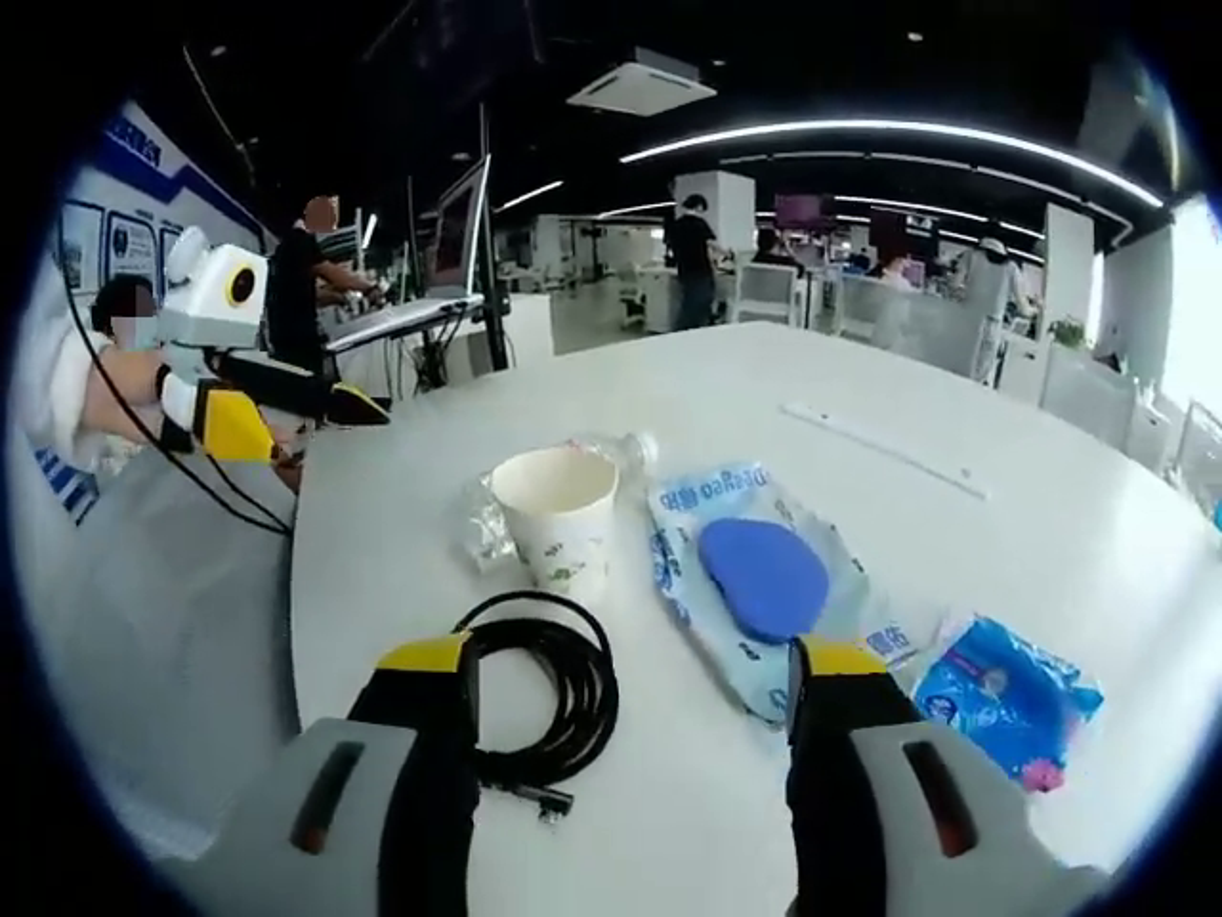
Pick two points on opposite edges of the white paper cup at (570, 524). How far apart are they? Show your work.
Real span ≈ 5.5 cm
Edges: (507, 518), (611, 528)
Apparent span = √((611 - 507)² + (528 - 518)²) = 104 px
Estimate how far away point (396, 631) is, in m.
0.210
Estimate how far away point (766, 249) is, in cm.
264.1
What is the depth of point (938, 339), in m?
1.071
